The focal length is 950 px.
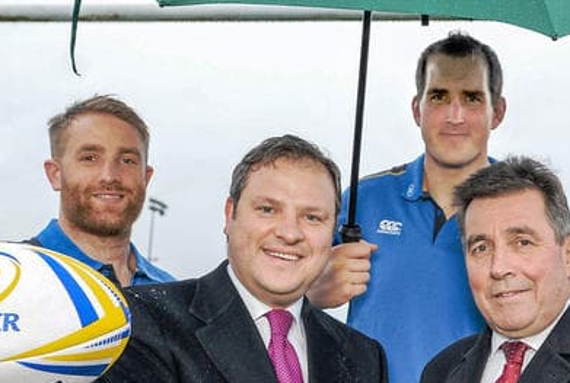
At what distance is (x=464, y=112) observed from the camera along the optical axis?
124 inches

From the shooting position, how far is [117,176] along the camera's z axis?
9.98 feet

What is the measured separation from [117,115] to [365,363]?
1.28 m

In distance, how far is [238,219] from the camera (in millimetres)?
2338

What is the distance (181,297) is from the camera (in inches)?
91.8

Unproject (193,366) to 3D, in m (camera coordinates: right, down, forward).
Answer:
(-0.20, 0.39, 2.19)

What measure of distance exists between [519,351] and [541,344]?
0.06 m

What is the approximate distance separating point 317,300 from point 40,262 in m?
0.87

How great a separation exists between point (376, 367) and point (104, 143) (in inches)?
47.7

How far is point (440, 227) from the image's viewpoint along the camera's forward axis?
311cm

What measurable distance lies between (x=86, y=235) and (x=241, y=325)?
0.96m

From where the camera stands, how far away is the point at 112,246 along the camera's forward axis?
3077mm

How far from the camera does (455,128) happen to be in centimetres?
314

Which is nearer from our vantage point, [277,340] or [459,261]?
[277,340]

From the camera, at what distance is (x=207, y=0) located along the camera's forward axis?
2.19 meters

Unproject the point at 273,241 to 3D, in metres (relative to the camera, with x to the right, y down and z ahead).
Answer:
(-0.02, 0.12, 2.28)

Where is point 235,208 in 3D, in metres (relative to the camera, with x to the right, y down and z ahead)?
(-0.12, 0.04, 2.37)

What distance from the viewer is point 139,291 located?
7.77 feet

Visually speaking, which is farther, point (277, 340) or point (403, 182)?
point (403, 182)

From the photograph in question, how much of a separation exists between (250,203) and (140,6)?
3.01m
